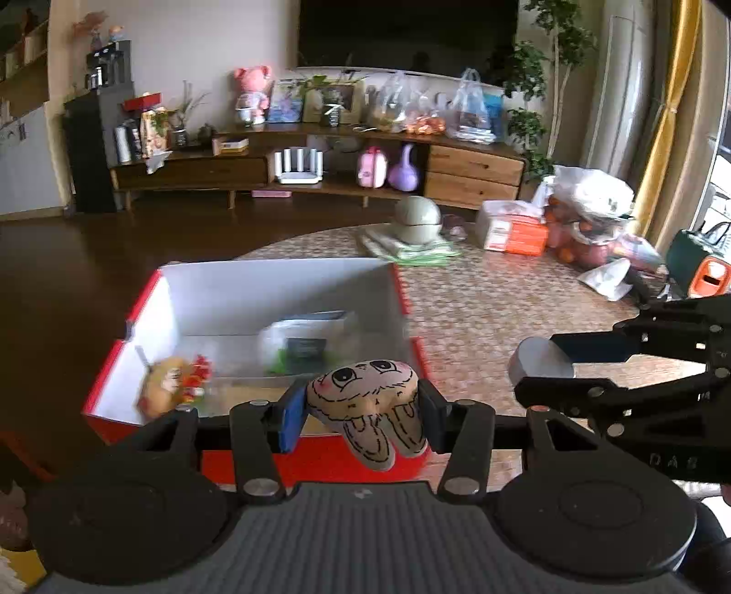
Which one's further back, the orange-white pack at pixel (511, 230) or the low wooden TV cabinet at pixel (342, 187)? low wooden TV cabinet
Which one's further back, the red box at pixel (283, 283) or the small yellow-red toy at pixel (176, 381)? red box
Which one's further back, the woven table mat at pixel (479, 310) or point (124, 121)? point (124, 121)
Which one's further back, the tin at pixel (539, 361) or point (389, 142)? point (389, 142)
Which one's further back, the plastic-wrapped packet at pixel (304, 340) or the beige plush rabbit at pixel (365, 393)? plastic-wrapped packet
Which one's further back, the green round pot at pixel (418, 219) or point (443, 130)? point (443, 130)
